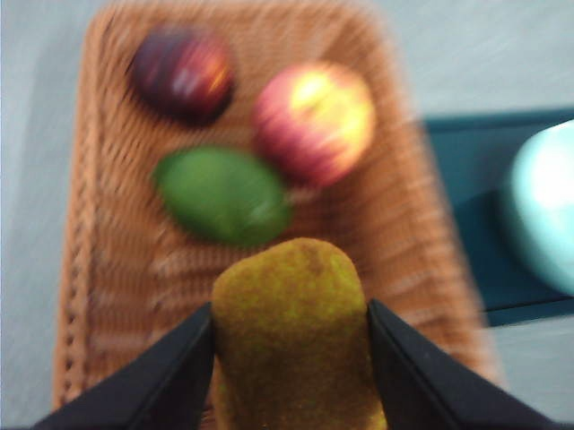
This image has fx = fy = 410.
**Which way in the image should the dark purple-red fruit near column 182, row 64 be dragged so it ends up nearer the red-and-yellow apple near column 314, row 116, right or left?
A: left
B: right**
B

**If the photo were rotated 90 degrees clockwise, which would be further left: the dark purple-red fruit near column 182, row 64 or the green fruit near column 218, row 192?
A: the dark purple-red fruit
B: the green fruit**
B

**To keep the green fruit near column 218, row 192 from colliding with the red-and-yellow apple, which sideways direction in the image should it not be moved, right or left?
A: left
B: right**
B

**Which of the green fruit near column 218, row 192 or the red-and-yellow apple has the larger y coordinate if y increases downward in the image?
A: the red-and-yellow apple
B: the green fruit**
B

